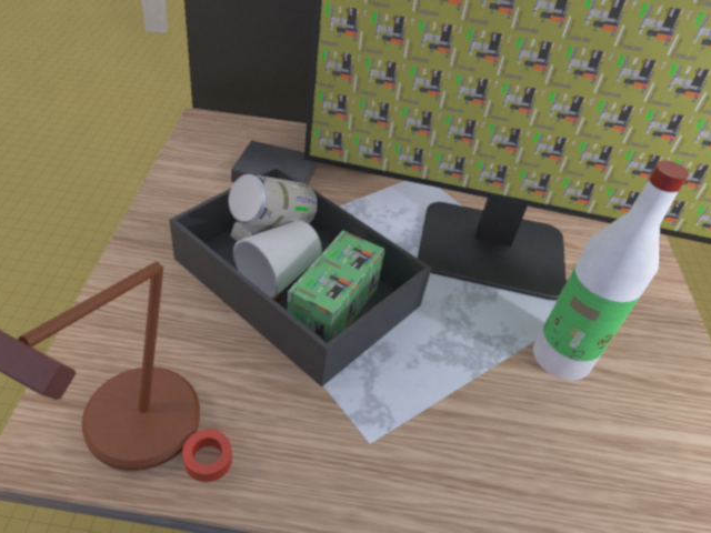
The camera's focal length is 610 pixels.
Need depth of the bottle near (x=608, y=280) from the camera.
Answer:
0.677 m.
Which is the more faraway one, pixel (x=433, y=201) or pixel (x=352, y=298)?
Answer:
Pixel (x=433, y=201).
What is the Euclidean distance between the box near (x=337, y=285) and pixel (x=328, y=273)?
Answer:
0.023 m.
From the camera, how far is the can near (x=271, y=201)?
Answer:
0.787 m.
